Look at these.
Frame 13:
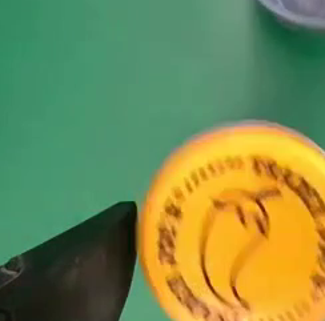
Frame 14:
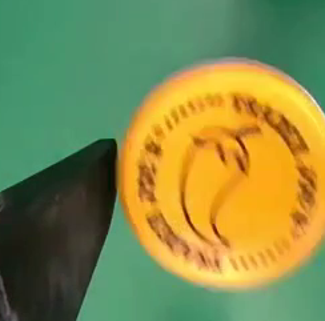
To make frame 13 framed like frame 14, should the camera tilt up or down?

down

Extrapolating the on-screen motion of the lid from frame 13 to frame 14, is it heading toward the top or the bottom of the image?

the top

